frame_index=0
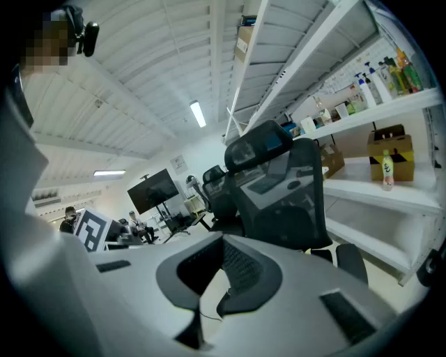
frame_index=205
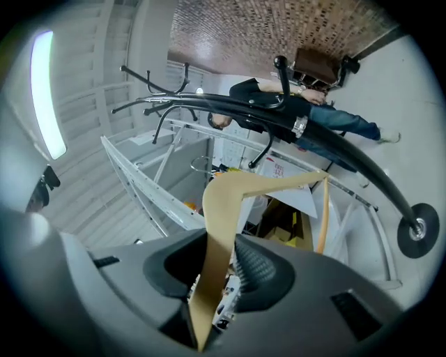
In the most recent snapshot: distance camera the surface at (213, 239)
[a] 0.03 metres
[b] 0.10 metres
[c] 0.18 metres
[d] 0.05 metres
[b]
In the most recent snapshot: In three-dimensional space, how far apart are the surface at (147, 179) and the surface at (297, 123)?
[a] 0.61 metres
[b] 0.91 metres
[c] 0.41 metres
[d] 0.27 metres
[c]
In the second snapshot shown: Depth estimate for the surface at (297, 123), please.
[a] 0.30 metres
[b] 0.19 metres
[b]
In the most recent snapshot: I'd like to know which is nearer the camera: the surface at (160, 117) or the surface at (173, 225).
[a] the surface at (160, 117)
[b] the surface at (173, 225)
[a]
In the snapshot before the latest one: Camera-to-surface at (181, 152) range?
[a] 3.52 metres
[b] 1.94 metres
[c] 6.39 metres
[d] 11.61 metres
[a]
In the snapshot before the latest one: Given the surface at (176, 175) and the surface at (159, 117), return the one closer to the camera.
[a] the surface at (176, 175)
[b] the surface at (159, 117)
[b]
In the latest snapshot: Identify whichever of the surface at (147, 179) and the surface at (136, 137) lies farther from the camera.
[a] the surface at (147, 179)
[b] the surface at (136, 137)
[b]
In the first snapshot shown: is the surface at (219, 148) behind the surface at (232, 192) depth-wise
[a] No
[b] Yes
[b]
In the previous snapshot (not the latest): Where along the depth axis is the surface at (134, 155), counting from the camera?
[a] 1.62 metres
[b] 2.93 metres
[b]
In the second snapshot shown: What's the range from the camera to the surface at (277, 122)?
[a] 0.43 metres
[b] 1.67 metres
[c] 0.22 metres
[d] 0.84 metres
[c]
